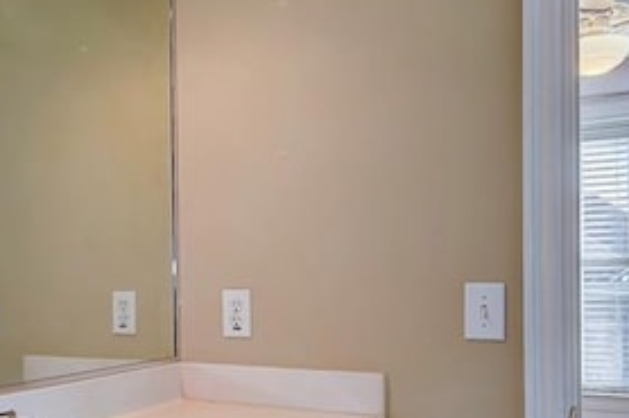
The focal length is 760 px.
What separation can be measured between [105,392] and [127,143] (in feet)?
2.28

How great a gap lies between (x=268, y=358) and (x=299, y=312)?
14 cm

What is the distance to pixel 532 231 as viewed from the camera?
5.51ft

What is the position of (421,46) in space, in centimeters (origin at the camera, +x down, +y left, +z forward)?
(-36, -23, 183)

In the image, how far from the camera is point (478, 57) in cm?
178

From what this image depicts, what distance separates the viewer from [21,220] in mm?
1757

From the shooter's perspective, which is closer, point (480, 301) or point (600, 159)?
point (480, 301)

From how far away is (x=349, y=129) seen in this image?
187cm

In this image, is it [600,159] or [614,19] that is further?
[600,159]

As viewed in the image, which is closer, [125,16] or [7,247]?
[7,247]

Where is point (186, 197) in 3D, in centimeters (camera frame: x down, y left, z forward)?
(-3, 35, 204)

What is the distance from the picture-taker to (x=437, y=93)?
1.81 m

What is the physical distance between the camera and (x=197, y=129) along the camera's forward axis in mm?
2039

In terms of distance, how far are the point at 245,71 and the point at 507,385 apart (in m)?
0.99

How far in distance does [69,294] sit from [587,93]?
3.69 meters

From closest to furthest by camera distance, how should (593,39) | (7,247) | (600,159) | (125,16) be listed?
(7,247) < (125,16) < (593,39) < (600,159)

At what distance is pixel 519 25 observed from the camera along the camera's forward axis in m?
1.75

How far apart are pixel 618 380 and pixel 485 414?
326 centimetres

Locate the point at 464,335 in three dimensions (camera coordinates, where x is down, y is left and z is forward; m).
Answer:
(0.28, -0.32, 1.73)

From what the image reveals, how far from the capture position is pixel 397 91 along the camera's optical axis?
1840 mm

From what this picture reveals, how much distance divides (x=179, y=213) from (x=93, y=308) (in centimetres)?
35

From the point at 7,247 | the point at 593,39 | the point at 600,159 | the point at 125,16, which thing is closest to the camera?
the point at 7,247

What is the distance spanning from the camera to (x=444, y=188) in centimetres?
178
